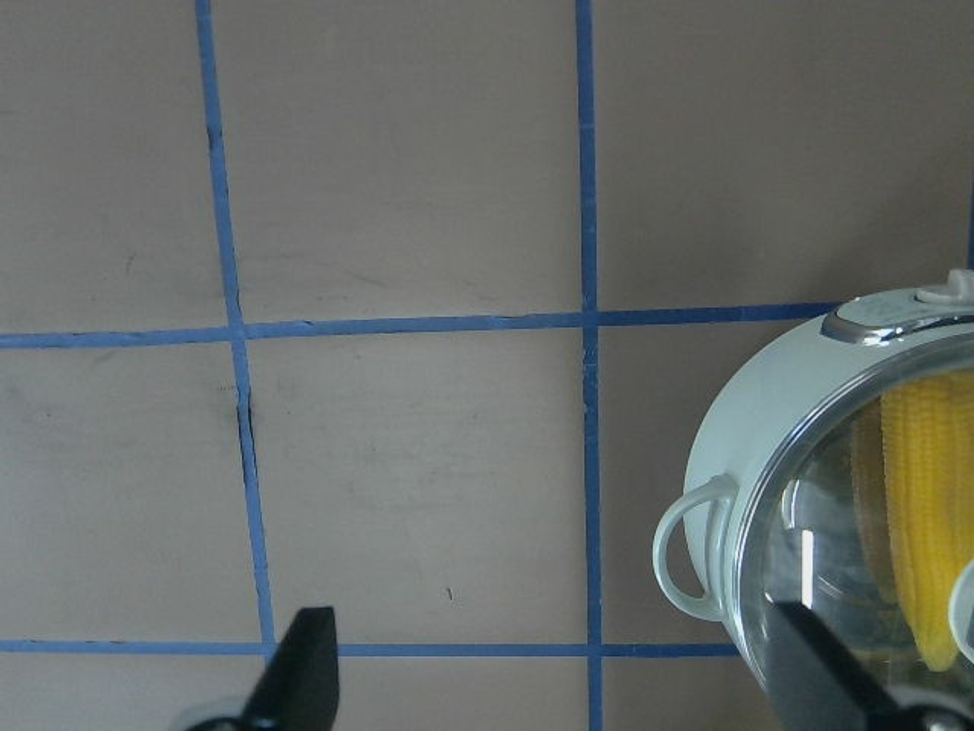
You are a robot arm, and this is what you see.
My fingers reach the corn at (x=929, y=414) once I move 0.218 metres right, 0.011 metres up and 0.211 metres forward.
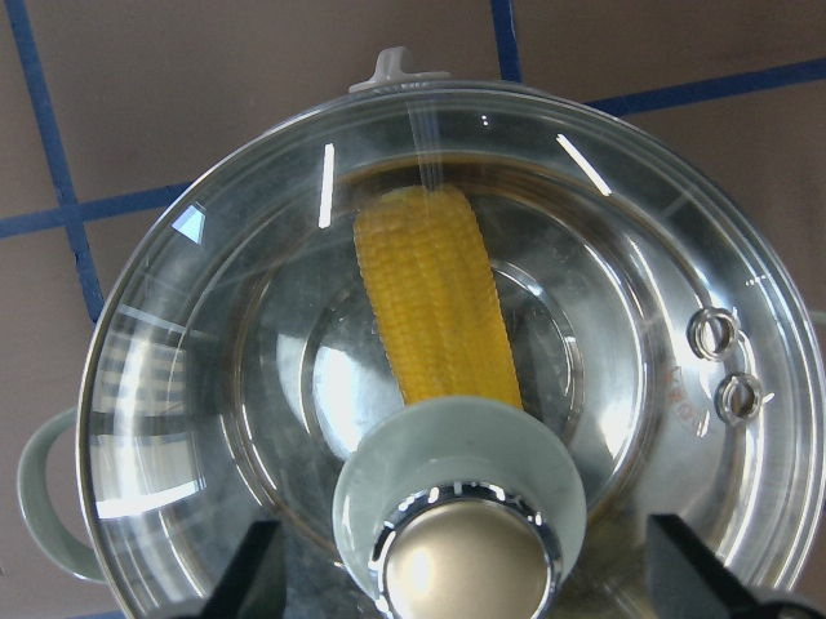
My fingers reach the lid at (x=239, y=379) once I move 0.086 metres left, 0.021 metres up and 0.092 metres forward.
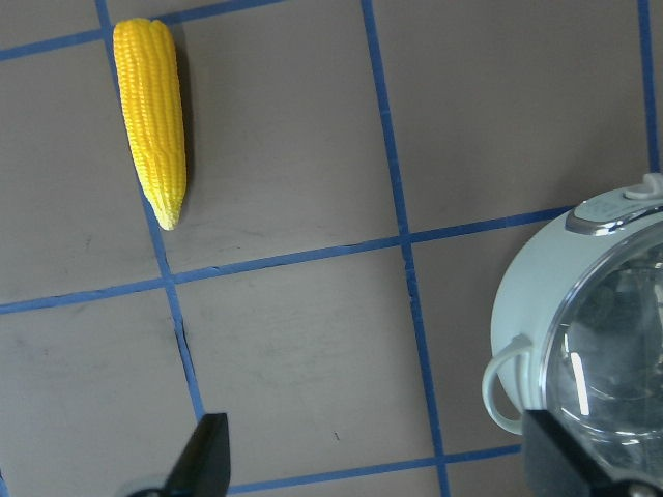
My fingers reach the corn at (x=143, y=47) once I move 0.173 metres left, 0.202 metres up and 0.264 metres forward.
